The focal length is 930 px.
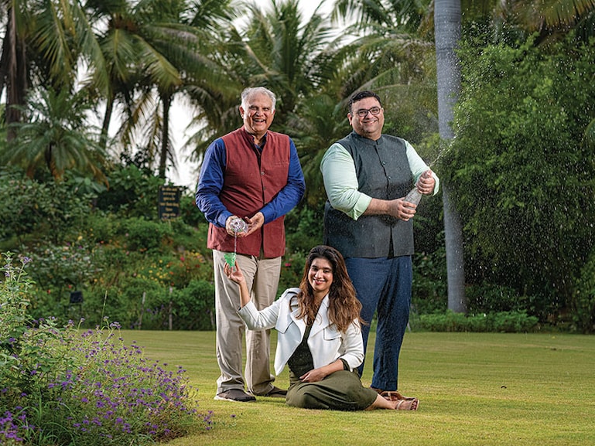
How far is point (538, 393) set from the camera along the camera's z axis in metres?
6.57

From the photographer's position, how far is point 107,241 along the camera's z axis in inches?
795

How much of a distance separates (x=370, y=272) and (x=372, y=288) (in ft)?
0.33

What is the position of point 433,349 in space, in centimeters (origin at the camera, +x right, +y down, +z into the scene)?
(166, 155, 1138)

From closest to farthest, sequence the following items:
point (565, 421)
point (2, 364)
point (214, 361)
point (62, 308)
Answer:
point (2, 364), point (565, 421), point (214, 361), point (62, 308)

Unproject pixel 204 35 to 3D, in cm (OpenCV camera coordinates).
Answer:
(-268, -542, 2696)

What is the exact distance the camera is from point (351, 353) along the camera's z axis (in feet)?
18.2

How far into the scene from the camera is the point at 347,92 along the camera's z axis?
86.0ft

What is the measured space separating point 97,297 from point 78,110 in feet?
32.3

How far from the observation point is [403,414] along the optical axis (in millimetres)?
5297

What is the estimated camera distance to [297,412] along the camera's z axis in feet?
17.3

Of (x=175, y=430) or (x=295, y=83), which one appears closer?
(x=175, y=430)

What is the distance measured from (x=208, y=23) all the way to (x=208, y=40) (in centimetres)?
279

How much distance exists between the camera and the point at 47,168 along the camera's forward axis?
23105 millimetres

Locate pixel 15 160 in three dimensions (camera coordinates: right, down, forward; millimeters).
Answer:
(-6650, -1476, 22080)

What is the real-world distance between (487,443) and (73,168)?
1928cm

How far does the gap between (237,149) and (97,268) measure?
1170 centimetres

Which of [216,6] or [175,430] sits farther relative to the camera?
[216,6]

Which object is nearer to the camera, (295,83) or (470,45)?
(470,45)

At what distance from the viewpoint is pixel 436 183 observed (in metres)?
5.68

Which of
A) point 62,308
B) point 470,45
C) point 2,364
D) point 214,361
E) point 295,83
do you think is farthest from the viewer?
point 295,83

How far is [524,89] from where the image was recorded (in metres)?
17.3

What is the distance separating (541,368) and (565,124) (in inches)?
358
